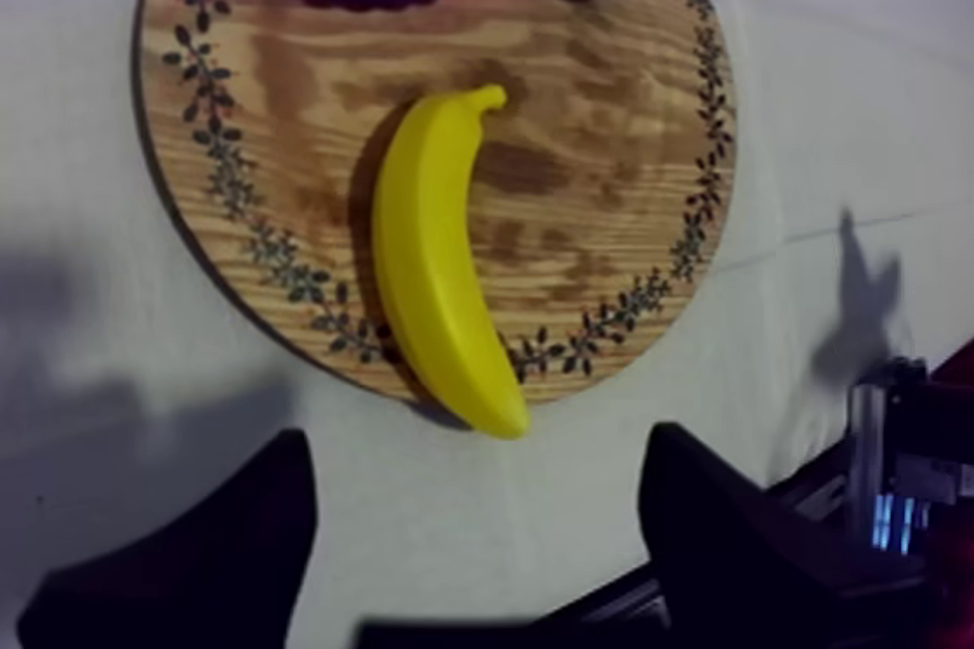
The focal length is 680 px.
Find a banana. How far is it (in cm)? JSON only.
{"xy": [431, 257], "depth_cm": 24.6}
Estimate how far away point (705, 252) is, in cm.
36.1
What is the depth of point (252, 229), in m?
0.25
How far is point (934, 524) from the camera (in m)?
0.44
